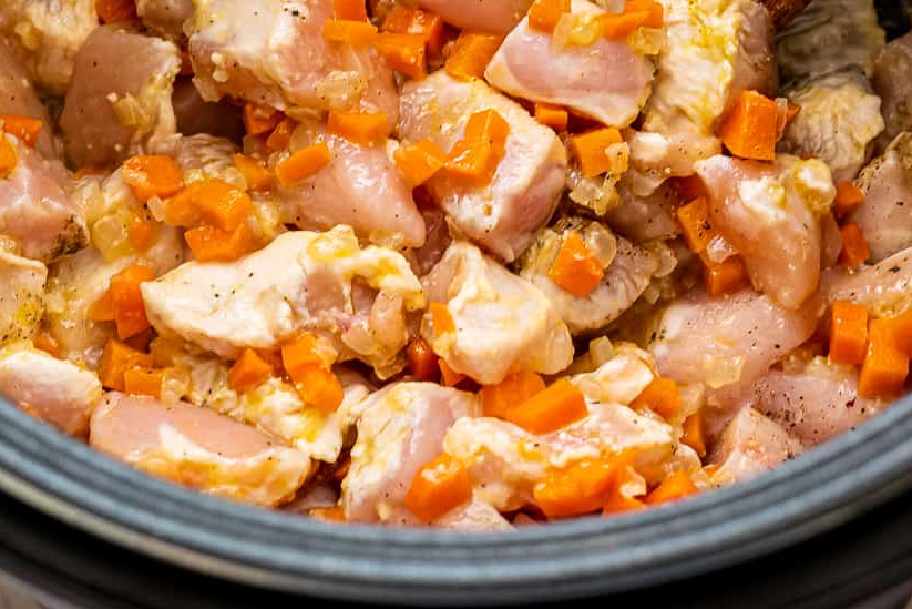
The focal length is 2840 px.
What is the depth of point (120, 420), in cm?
43.9
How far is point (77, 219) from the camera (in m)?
0.476
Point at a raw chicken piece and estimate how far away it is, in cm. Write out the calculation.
Pixel: (289, 297)
Opposite edges: (146, 303), (421, 292)
Apparent size = √((421 - 146)² + (303 - 292)²) = 275 px
Actual size ≈ 4.4 cm
Depth = focal length · actual size / apparent size = 2840 · 4.4 / 275 = 45.4 cm
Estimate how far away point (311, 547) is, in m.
0.355
